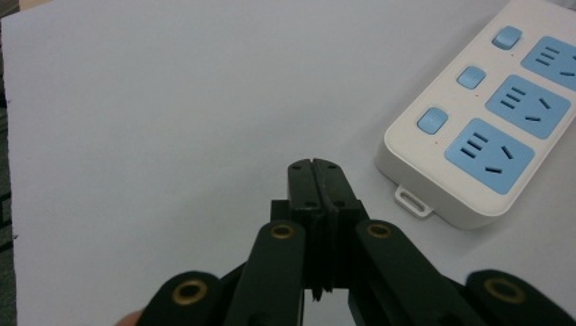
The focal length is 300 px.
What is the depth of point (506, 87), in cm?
17.4
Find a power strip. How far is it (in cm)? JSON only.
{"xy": [469, 141], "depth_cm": 16.1}
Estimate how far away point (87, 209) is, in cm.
19.2
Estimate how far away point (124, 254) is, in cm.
17.6
